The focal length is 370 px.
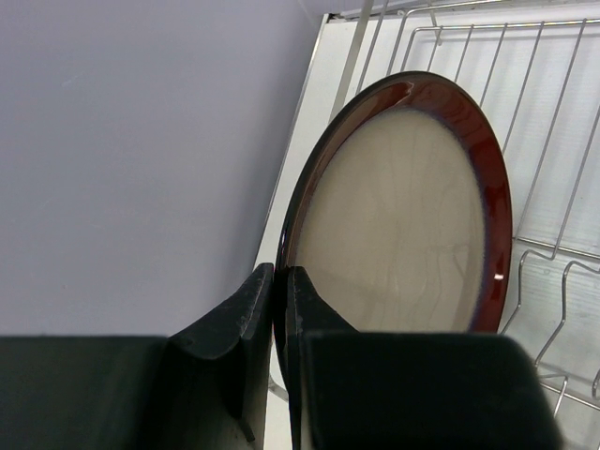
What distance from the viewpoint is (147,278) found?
1.315 feet

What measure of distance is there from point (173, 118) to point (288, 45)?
0.662 ft

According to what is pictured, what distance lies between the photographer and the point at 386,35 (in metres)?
0.430

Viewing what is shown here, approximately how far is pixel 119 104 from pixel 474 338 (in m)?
0.367

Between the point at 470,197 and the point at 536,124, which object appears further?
the point at 536,124

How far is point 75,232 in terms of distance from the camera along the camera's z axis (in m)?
0.326

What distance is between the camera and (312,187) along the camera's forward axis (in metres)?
0.151

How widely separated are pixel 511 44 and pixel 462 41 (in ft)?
0.155

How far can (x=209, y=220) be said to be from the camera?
17.78 inches

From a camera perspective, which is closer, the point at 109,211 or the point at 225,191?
the point at 109,211

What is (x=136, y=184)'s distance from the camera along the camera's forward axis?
362 millimetres

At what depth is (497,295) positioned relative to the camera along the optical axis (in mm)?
261

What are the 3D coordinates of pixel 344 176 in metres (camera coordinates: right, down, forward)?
(0.023, -0.026, 0.173)

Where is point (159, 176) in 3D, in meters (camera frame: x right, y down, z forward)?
(-0.143, -0.057, 0.382)

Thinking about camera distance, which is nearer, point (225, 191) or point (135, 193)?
point (135, 193)

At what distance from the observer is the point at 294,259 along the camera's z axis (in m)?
0.152

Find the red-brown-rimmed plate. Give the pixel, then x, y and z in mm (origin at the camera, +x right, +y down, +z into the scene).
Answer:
(403,225), at (58, -3, 200)

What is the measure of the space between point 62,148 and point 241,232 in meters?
0.243
